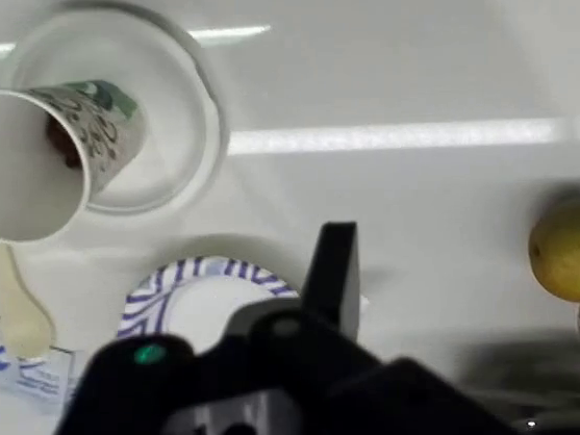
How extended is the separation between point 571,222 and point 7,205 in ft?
1.106

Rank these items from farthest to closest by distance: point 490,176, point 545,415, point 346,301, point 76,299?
point 76,299 > point 490,176 > point 545,415 > point 346,301

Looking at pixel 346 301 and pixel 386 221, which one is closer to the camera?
pixel 346 301

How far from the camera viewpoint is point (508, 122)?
19.26 inches

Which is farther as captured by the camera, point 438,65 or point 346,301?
point 438,65

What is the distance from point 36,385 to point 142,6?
1.018ft

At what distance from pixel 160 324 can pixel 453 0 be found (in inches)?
12.55

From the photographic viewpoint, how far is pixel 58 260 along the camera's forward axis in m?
0.600

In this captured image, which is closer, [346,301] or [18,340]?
[346,301]

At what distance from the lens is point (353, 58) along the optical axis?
1.631ft

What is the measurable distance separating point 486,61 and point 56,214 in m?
0.280

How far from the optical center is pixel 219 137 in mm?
531

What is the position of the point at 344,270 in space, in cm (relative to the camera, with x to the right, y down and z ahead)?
(1.0, 0.9, 13.7)

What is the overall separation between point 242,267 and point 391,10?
202 millimetres

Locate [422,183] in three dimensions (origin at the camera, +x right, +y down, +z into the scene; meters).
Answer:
(0.091, -0.023, 0.518)

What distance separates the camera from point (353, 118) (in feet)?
1.680

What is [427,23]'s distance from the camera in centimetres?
47.8

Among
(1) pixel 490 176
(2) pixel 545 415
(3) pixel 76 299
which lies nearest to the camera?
(2) pixel 545 415

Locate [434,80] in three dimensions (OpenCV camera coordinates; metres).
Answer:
(0.095, -0.090, 0.490)

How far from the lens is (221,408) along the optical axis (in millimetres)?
116

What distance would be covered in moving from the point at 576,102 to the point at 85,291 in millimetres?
380

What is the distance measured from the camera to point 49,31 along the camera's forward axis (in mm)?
530

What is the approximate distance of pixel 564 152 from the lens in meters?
0.488
